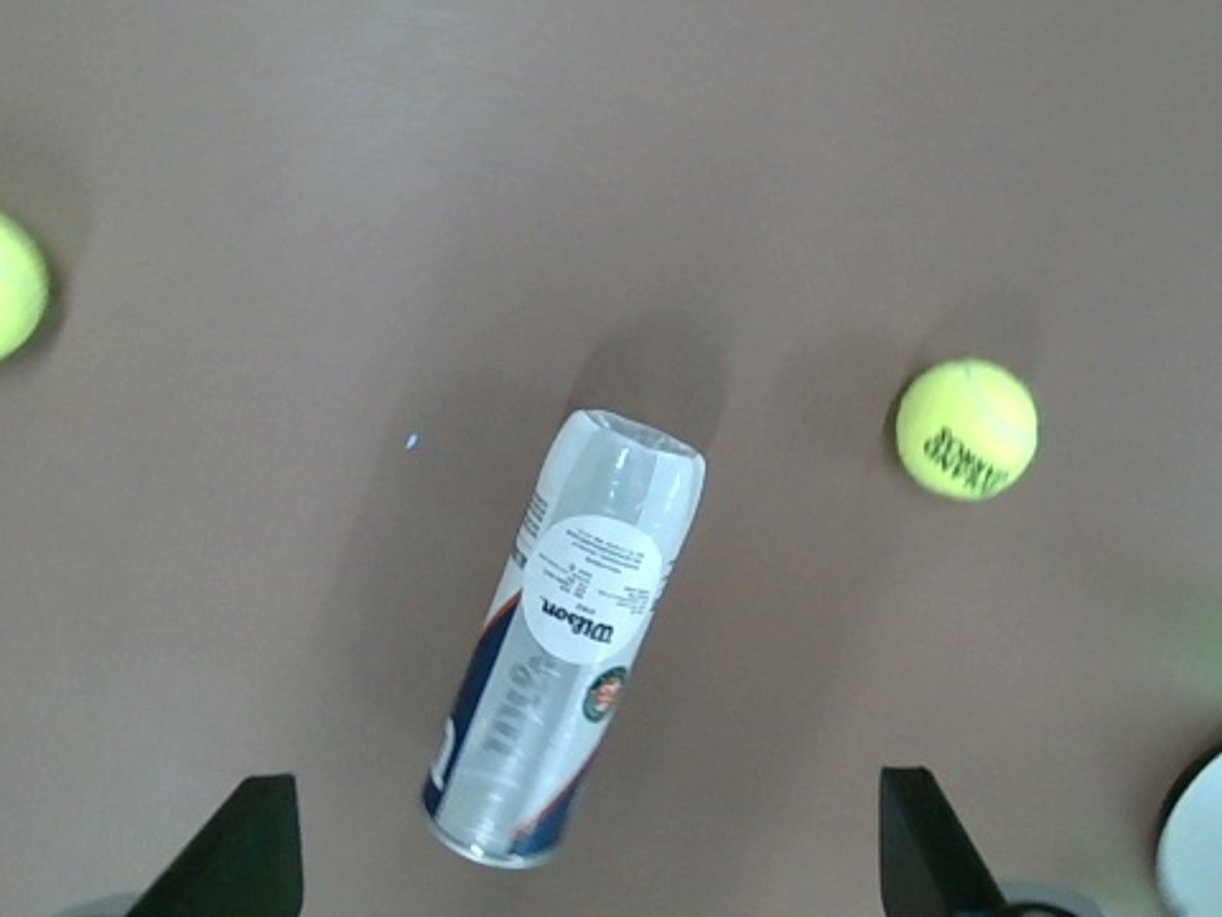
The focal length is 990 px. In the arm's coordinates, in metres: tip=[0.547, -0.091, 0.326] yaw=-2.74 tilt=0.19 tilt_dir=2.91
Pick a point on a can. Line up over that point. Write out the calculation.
Can: at (617, 487)
Where the gripper would land: (519, 397)
Offset right in the picture ~ 0.040 m
Offset up in the picture ~ -0.029 m
Picture right, in the arm's axes = (cos(yaw), sin(yaw)) = (cos(-2.74), sin(-2.74)) = (-0.920, -0.391)
Picture up, in the arm's axes = (-sin(yaw), cos(yaw)) = (0.391, -0.920)
Move = offset right * picture right + offset up * picture up = 0.040 * (-0.920, -0.391) + (-0.029) * (0.391, -0.920) = (-0.048, 0.011) m
New position = tip + move = (0.547, -0.091) + (-0.048, 0.011) = (0.499, -0.080) m
Length of the move = sqrt((-0.048)**2 + 0.011**2) = 0.049 m
Already lined up (within 0.02 m)? 0.049 >= 0.02, so no
